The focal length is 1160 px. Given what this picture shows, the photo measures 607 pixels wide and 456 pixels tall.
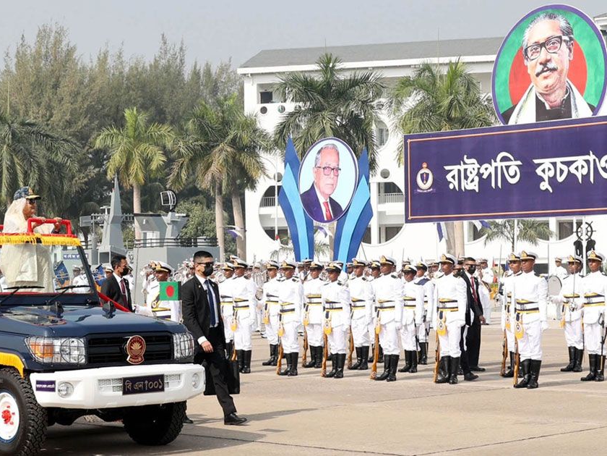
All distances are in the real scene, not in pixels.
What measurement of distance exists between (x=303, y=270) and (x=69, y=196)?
4587cm

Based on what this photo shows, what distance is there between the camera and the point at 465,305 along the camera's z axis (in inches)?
700

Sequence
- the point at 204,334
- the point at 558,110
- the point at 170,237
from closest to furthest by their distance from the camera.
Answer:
1. the point at 204,334
2. the point at 558,110
3. the point at 170,237

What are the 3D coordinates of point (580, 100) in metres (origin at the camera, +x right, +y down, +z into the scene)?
(6.98, -3.22, 29.45)

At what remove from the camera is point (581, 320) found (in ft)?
61.9

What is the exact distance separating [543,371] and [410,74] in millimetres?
50060

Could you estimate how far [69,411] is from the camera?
9966mm

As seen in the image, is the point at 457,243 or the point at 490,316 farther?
the point at 457,243

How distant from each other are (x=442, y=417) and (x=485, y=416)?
0.51 meters

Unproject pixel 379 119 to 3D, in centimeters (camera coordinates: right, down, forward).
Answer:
(327, -468, 5031)

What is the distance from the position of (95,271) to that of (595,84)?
1331 cm

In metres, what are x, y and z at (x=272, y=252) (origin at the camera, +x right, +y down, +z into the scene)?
(-1.76, 1.39, 64.79)

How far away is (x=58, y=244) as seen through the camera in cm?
1099

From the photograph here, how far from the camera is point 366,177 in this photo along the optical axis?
28.8m

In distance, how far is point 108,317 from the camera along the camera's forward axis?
10319 mm

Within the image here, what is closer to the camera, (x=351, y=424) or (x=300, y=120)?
(x=351, y=424)

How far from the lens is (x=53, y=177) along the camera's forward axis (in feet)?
171

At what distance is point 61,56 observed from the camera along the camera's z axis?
79464 mm

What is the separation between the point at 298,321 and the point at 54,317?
10.0m

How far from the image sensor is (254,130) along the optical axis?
54.2m

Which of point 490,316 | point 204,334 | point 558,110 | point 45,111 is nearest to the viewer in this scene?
point 204,334

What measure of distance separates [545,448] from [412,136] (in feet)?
64.5

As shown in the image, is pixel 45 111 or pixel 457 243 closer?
pixel 457 243
